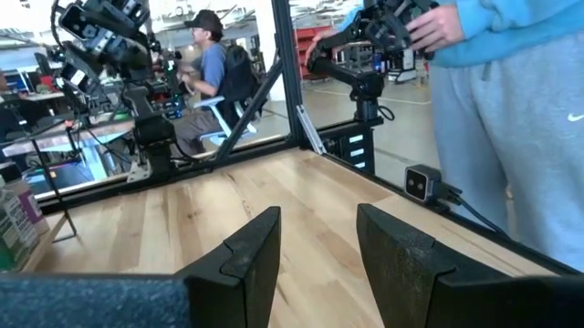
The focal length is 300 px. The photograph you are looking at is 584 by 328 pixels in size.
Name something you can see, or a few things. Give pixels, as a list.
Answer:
- person (511, 118)

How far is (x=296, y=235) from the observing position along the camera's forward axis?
424mm

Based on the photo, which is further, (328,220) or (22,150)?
(22,150)

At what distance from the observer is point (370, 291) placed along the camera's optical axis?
0.309 meters

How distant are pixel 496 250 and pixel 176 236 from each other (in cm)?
44.0

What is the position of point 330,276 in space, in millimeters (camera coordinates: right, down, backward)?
(42, 126, -338)

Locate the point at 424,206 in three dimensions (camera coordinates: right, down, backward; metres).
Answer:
(0.197, 0.060, -0.442)

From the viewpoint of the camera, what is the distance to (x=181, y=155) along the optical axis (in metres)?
0.764

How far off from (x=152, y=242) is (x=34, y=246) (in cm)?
15.1

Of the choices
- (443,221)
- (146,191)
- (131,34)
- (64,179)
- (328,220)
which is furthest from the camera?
(64,179)

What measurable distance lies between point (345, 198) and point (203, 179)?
1.152 ft

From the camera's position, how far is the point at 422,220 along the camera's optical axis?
1.341ft

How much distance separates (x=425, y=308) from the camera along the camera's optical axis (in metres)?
0.062

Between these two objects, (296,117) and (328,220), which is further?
(296,117)

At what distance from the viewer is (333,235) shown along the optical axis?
41.1 centimetres

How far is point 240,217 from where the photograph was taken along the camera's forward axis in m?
0.499

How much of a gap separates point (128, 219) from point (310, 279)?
1.311 ft

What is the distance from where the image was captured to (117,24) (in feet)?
1.531
